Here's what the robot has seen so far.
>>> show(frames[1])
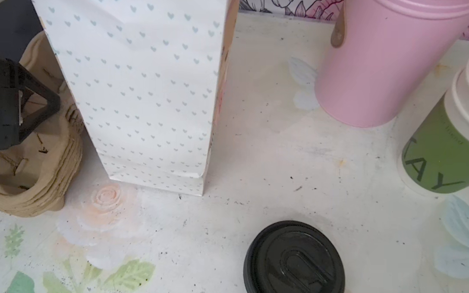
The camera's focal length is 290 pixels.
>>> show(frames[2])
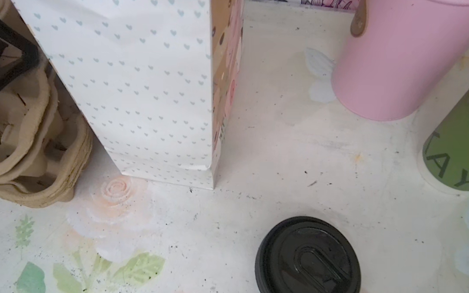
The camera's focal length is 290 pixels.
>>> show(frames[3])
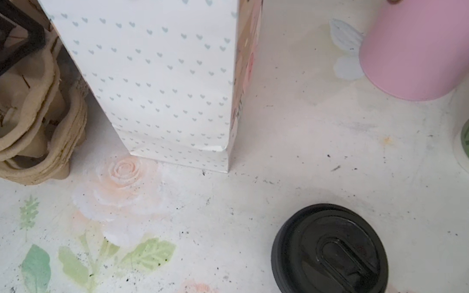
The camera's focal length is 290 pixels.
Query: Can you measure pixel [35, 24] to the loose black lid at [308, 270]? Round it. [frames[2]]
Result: 0.26 m
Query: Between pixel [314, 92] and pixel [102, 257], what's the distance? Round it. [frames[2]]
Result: 0.31 m
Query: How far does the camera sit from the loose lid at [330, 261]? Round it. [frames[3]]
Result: 0.23 m
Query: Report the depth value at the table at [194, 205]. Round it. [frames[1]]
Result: 0.32 m
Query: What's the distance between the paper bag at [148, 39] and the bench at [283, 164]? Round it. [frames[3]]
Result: 0.19 m
